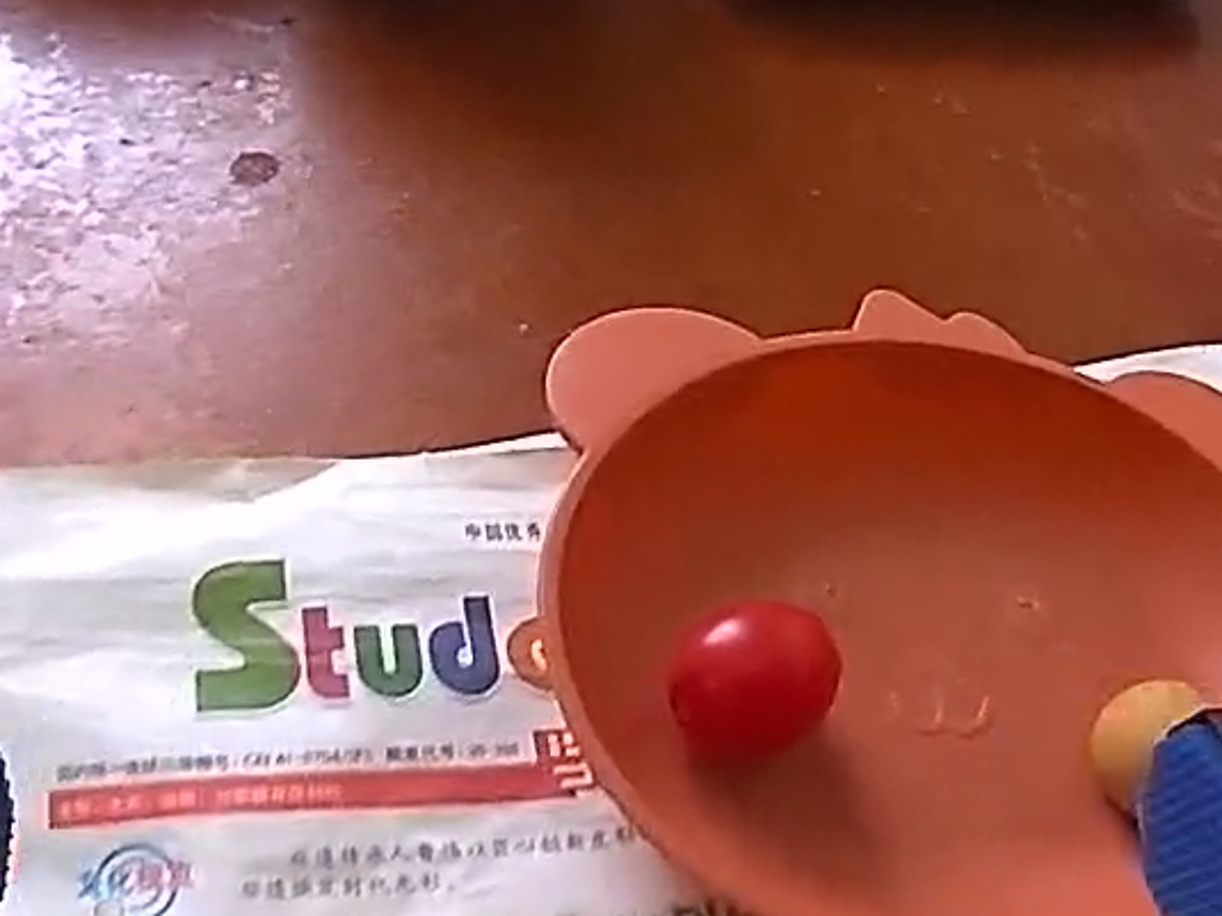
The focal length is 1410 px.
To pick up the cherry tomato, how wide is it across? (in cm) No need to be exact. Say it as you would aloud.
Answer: Three centimetres
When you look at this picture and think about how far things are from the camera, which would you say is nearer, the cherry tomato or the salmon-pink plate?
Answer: The cherry tomato
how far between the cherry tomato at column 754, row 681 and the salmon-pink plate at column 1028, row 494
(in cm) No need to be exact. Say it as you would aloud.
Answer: Nine centimetres
